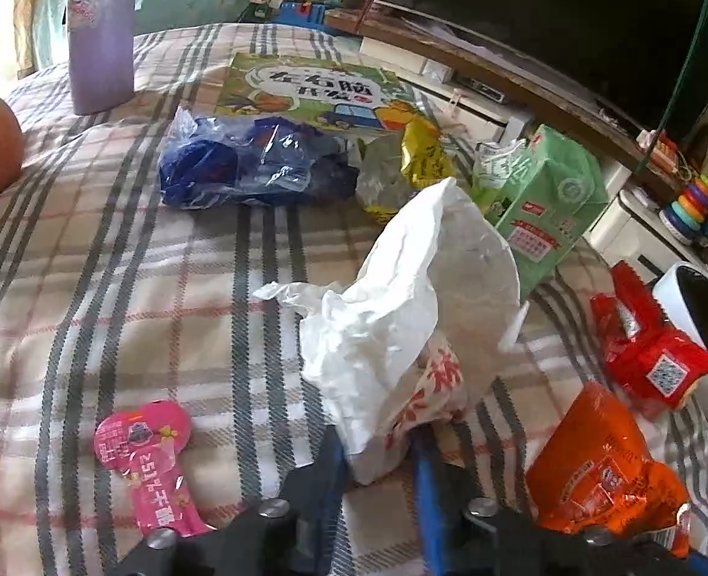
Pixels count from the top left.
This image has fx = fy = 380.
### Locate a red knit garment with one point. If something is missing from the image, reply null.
null

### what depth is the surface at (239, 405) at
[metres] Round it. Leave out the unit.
0.12

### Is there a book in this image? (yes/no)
yes

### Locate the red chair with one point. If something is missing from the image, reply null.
null

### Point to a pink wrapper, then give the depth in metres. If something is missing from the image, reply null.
(152, 460), 0.10 meters

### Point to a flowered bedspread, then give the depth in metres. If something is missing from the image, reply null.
null

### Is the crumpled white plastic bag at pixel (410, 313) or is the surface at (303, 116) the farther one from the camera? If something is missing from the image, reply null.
surface at (303, 116)

